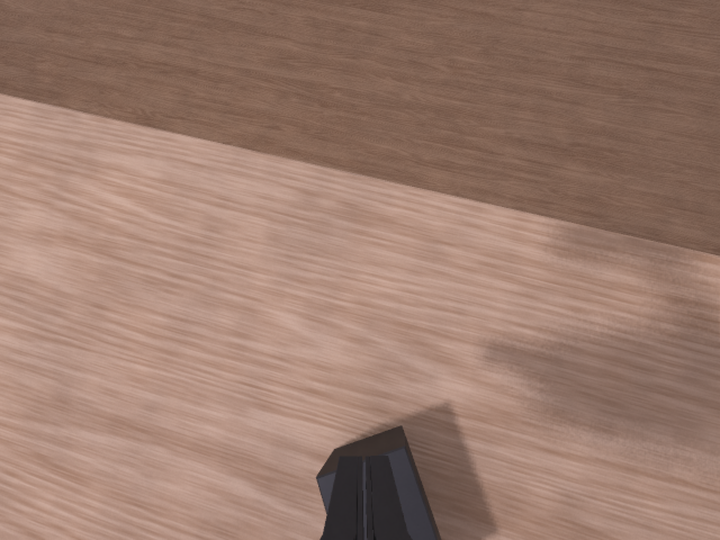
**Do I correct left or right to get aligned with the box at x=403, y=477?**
right

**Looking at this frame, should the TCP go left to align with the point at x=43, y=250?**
yes

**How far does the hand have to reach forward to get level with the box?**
roughly 7.0 centimetres

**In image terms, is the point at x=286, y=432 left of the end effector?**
yes

